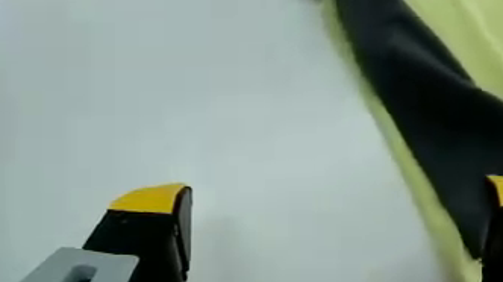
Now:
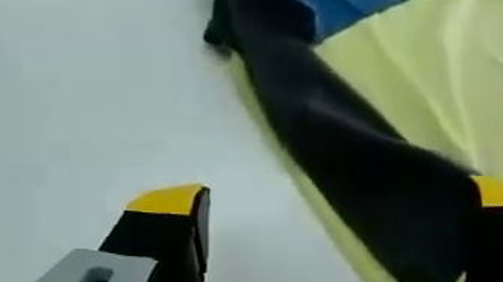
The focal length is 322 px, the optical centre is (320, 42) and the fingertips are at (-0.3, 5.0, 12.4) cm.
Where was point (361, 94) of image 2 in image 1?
[443, 43]
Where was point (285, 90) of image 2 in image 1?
[373, 30]
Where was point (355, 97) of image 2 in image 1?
[437, 45]
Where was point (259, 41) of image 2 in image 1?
out of view
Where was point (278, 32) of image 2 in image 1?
out of view
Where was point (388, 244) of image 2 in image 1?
[453, 188]
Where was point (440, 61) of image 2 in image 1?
out of view
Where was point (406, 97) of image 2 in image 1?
[483, 52]
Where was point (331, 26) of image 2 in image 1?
out of view
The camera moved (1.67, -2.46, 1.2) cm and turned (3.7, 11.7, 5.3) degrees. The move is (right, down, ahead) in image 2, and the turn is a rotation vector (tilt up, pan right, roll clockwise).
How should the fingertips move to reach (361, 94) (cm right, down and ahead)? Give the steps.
Match in image 1: (443, 43)
Lens distortion: small
Without the rotation = (443, 43) rotated by (-3.7, -11.7, -5.3) degrees = (373, 55)
Disparity in y = 55 − 94 = -39 px
Pixels from centre = 55 − 42 = 13 px
Depth = (focal length × move down − pixels from centre × move ahead) / disparity = (322 × (-2.46) − 13 × 1.2) / (-39) = (-792.12 − 15.6) / (-39) = -807.72 / (-39) = 20.7 cm
Right of the camera = (x − centre x) × depth / focal length = (361 − 320) × 20.7 / 322 = 2.6 cm
Down from the camera = (y − centre y) × depth / focal length = (94 − 42) × 20.7 / 322 = 3.3 cm
From the fingertips = (right, down, depth) − fingertips = (2.6, 3.3, 20.7) − (-0.3, 5.0, 12.4) = (2.9, -1.7, 8.3) cm
Between the fingers? no
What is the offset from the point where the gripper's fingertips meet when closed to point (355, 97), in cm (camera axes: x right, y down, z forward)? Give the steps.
Match in image 1: (437, 45)
Lens distortion: small
Without the rotation = (437, 45) rotated by (-3.7, -11.7, -5.3) degrees = (368, 58)
Disparity in y = 58 − 97 = -39 px
Pixels from centre = 58 − 42 = 16 px
Depth = (focal length × move down − pixels from centre × move ahead) / disparity = (322 × (-2.46) − 16 × 1.2) / (-39) = (-792.12 − 19.2) / (-39) = -811.32 / (-39) = 20.8 cm
Right of the camera = (x − centre x) × depth / focal length = (355 − 320) × 20.8 / 322 = 2.3 cm
Down from the camera = (y − centre y) × depth / focal length = (97 − 42) × 20.8 / 322 = 3.6 cm
From the fingertips = (right, down, depth) − fingertips = (2.3, 3.6, 20.8) − (-0.3, 5.0, 12.4) = (2.6, -1.4, 8.4) cm
Between the fingers? no
